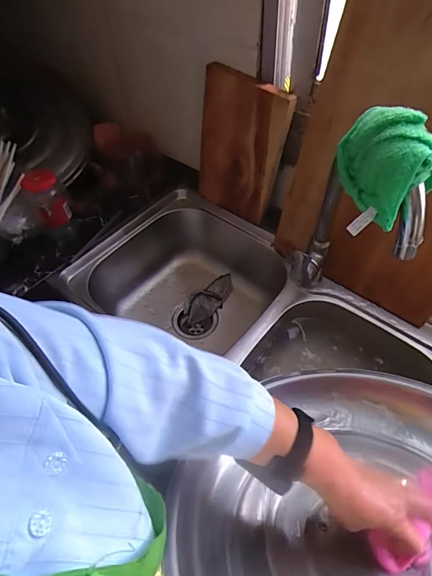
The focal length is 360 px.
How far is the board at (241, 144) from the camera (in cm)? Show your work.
Edge pixels: (253, 77), (217, 205)
True span ≈ 27.7 cm
Apparent span = sqrt((253 - 217)^2 + (205 - 77)^2) = 133 px
Distance = focal length * true span / apparent span = 360 * 27.7 / 133 = 75.0 cm
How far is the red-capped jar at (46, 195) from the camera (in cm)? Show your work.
Edge pixels: (31, 170), (59, 227)
True span ≈ 12.4 cm
Apparent span = sqrt((59 - 31)^2 + (227 - 170)^2) = 64 px
Distance = focal length * true span / apparent span = 360 * 12.4 / 64 = 69.8 cm
